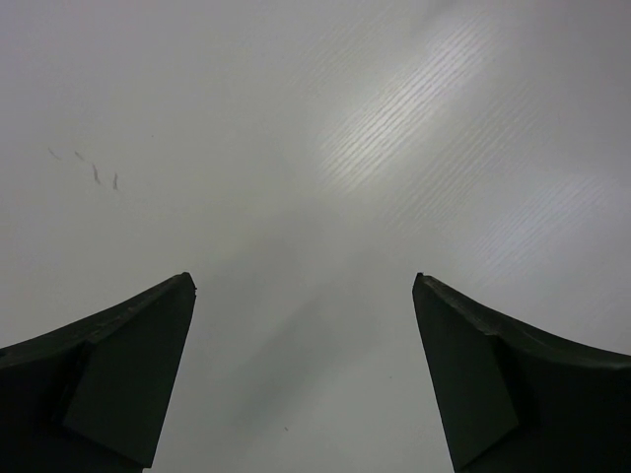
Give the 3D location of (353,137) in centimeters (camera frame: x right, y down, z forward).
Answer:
(2.8, -8.2, 31.7)

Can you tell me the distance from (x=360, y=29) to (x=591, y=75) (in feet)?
0.627

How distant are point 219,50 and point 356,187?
15.7 centimetres

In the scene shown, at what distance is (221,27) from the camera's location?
1.015ft

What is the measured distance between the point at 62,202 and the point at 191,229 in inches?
4.40

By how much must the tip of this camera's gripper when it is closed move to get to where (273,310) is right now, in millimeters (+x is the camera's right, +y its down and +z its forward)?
(-32, 45, 181)

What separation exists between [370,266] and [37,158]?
0.293 metres

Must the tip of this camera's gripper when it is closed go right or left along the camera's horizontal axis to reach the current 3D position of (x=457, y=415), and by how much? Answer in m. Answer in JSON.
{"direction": "right", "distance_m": 0.045}

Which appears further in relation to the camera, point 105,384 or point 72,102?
point 72,102

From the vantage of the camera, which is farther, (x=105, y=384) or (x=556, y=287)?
(x=556, y=287)

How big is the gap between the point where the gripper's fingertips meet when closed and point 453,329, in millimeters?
61

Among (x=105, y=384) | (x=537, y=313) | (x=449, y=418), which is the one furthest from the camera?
(x=537, y=313)

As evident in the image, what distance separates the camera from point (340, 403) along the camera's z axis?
0.338 metres

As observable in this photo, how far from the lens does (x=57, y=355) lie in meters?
0.076

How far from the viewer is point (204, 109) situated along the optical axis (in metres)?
0.315

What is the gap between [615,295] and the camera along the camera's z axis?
32.6 cm

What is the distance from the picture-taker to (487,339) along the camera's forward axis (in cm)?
8.5

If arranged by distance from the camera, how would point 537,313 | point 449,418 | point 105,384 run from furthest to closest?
1. point 537,313
2. point 449,418
3. point 105,384

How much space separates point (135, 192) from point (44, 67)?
0.124 m

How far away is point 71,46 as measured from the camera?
0.312 metres

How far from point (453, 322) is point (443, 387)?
0.95 inches

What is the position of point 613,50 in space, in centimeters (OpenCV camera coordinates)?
(23.7, -15.0, 30.9)

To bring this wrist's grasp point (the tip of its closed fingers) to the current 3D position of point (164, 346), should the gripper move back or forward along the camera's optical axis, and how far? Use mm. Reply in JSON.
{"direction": "back", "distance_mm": 26}

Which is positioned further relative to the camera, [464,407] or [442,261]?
[442,261]

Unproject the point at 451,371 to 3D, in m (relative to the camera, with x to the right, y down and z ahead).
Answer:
(0.037, 0.038, 0.109)

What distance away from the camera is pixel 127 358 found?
10.0 cm

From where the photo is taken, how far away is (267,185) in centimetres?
32.1
